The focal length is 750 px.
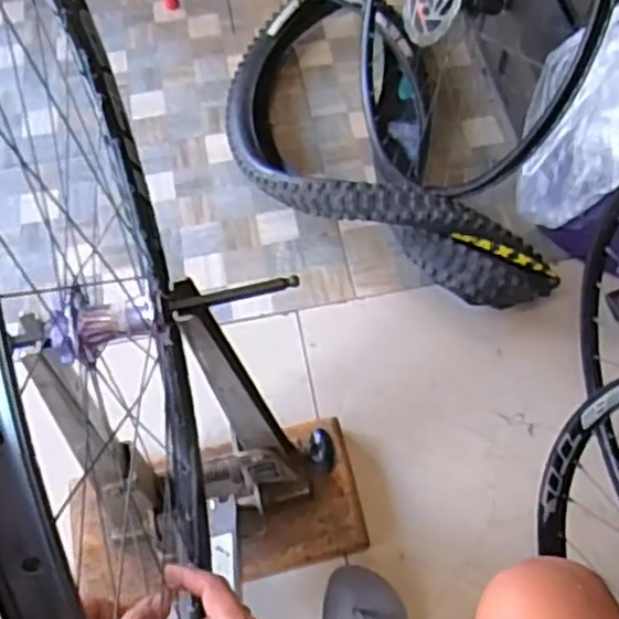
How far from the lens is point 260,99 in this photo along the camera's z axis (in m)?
1.389

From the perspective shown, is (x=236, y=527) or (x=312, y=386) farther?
(x=312, y=386)

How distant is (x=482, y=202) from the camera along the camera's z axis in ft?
4.209

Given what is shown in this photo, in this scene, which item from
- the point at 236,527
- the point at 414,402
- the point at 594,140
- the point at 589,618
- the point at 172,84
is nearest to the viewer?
the point at 589,618

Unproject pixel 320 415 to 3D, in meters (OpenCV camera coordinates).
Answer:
(0.016, 0.155, 1.096)

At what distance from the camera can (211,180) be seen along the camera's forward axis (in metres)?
1.318

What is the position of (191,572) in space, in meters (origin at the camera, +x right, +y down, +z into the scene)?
(-0.084, 0.186, 0.534)

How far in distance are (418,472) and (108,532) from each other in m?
0.423

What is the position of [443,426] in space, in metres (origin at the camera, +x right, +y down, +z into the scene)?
(0.193, 0.169, 1.082)

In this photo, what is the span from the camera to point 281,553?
96.5 centimetres

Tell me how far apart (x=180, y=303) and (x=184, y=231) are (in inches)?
27.77

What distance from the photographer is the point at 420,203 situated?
108.4cm

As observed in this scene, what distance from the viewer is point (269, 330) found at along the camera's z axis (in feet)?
3.832

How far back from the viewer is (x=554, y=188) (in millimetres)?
1037

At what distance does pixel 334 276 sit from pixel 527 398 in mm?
354

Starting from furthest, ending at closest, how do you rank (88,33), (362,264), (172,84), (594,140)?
(172,84)
(362,264)
(594,140)
(88,33)

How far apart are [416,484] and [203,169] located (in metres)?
0.665

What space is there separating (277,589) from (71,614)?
668 millimetres

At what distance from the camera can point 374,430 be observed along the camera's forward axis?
1.071m

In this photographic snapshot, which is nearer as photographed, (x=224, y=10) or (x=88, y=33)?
(x=88, y=33)

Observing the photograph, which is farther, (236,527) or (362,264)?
(362,264)

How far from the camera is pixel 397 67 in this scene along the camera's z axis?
1.382m

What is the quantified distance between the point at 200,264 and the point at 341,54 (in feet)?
1.781
